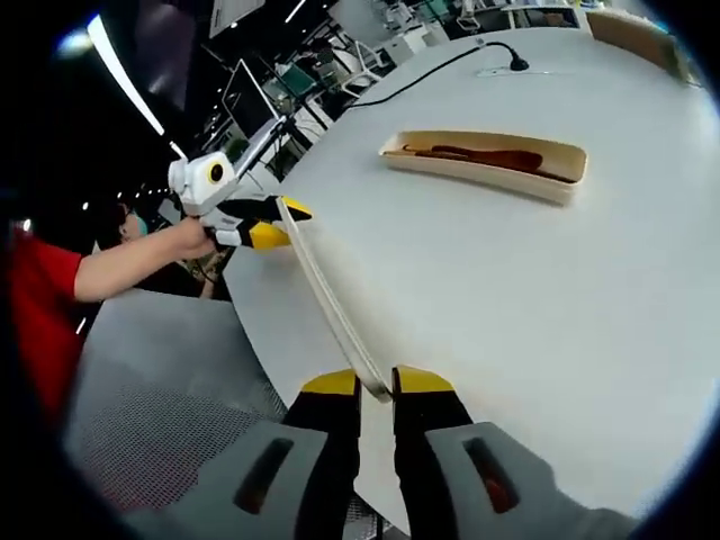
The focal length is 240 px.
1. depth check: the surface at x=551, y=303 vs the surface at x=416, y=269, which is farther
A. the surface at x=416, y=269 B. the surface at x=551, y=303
A
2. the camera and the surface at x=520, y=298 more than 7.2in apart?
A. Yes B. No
B
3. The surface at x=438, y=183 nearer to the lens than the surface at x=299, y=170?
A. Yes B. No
A
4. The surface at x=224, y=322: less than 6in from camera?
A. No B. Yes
A
